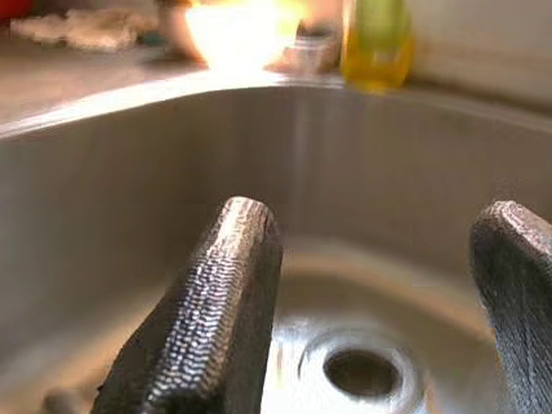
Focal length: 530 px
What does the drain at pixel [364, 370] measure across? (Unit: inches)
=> 2.6 inches
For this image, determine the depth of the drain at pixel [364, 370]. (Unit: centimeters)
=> 44.8 centimeters
